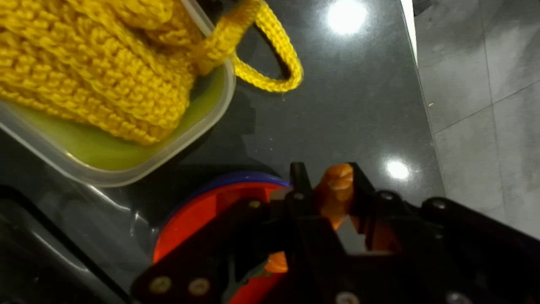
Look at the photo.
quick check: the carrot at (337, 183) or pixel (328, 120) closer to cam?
carrot at (337, 183)

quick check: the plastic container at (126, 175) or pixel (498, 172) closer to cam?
plastic container at (126, 175)

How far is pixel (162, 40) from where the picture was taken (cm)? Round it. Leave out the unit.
16

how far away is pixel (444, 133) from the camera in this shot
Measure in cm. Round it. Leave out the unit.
141

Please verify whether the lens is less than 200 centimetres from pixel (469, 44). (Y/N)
Y

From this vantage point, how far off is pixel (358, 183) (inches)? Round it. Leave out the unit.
6

